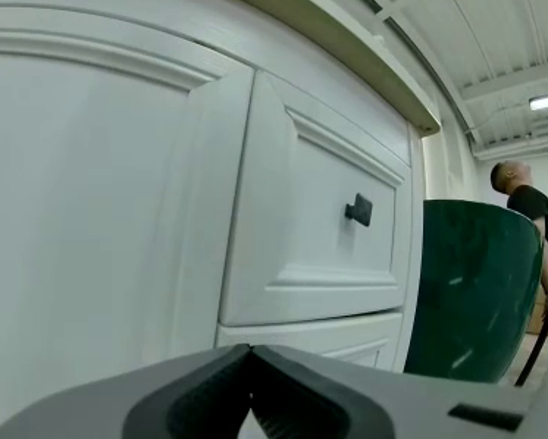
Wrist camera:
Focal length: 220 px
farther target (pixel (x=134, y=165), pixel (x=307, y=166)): pixel (x=307, y=166)
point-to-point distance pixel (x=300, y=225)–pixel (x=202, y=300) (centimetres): 11.0
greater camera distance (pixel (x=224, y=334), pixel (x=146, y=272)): pixel (x=224, y=334)
